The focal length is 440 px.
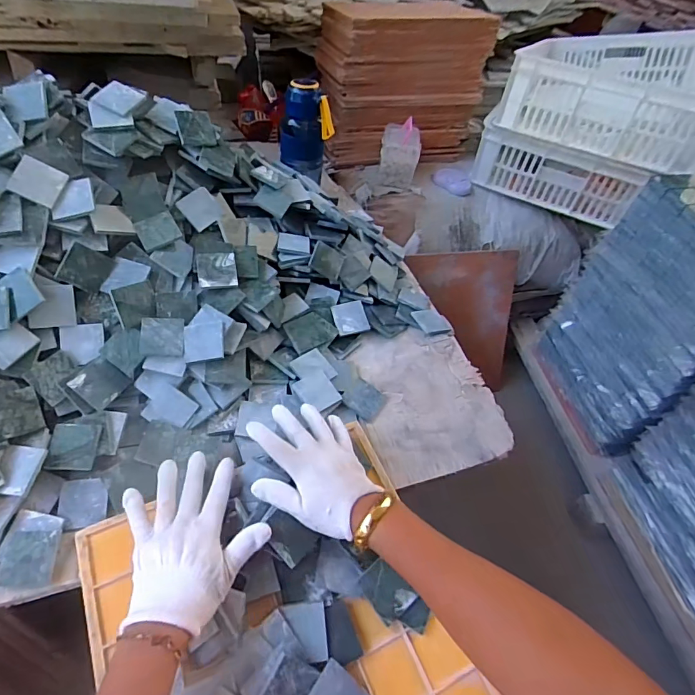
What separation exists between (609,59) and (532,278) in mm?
676

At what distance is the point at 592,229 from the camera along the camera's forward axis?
121.7 centimetres

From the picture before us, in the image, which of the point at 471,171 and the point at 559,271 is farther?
the point at 559,271

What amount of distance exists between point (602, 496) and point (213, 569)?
1.03 m

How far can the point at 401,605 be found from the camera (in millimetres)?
439

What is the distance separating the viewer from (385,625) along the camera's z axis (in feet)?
1.43

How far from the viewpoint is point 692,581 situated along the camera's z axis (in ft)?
2.93

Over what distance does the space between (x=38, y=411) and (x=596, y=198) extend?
1202 millimetres

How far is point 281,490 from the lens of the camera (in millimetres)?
421

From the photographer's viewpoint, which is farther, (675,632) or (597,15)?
(597,15)

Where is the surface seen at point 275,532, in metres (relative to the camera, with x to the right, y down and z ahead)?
(-0.070, 0.176, 0.420)

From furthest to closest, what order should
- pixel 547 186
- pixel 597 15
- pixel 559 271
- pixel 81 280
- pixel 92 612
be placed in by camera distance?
pixel 597 15
pixel 559 271
pixel 547 186
pixel 81 280
pixel 92 612

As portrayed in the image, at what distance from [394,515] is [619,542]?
89.7 centimetres

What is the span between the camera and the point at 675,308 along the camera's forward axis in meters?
0.92

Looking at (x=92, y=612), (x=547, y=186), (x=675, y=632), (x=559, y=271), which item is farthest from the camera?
(x=559, y=271)

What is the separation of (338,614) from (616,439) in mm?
918

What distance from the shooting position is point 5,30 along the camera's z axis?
83.3 centimetres

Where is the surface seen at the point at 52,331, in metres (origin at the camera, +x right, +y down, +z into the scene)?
(-0.369, -0.020, 0.526)

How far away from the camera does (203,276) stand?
565 millimetres

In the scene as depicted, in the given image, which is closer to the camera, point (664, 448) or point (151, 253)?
point (151, 253)

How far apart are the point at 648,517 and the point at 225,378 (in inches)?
39.03

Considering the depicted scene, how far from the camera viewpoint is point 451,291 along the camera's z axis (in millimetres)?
1115

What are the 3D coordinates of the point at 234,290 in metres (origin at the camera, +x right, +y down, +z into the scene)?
(-0.152, -0.077, 0.577)
